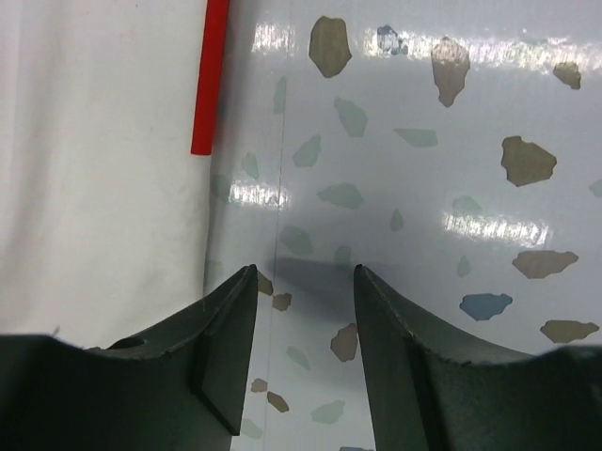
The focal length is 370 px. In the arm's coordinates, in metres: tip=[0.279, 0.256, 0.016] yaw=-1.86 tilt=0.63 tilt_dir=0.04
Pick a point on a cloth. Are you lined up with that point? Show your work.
Cloth: at (105, 188)
Where the gripper would land if it went straight down: (309, 269)
Gap right in the picture ~ -0.093 m
Gap up in the picture ~ 0.032 m
Picture right, in the arm's axes = (cos(yaw), sin(yaw)) = (cos(-1.86), sin(-1.86)) = (-0.285, -0.958)
Picture up, in the arm's axes = (-sin(yaw), cos(yaw)) = (0.958, -0.285)
Move = gap right * picture right + gap up * picture up = -0.093 * (-0.285, -0.958) + 0.032 * (0.958, -0.285) = (0.057, 0.080) m
New position = tip + move = (0.279, 0.256) + (0.057, 0.080) = (0.336, 0.336) m
Distance to move = sqrt(0.057**2 + 0.080**2) = 0.098 m
Lined up (within 0.02 m)? 0.098 >= 0.02, so no
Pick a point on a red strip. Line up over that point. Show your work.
Red strip: at (216, 16)
Where the gripper would land if it went straight down: (309, 269)
Gap right in the picture ~ -0.028 m
Gap up in the picture ~ 0.094 m
Picture right, in the arm's axes = (cos(yaw), sin(yaw)) = (cos(-1.86), sin(-1.86)) = (-0.285, -0.958)
Picture up, in the arm's axes = (-sin(yaw), cos(yaw)) = (0.958, -0.285)
Move = gap right * picture right + gap up * picture up = -0.028 * (-0.285, -0.958) + 0.094 * (0.958, -0.285) = (0.098, 0.000) m
New position = tip + move = (0.279, 0.256) + (0.098, 0.000) = (0.377, 0.256) m
Distance to move = sqrt(0.098**2 + 0.000**2) = 0.098 m
Lined up already (within 0.02 m)? 0.098 >= 0.02, so no
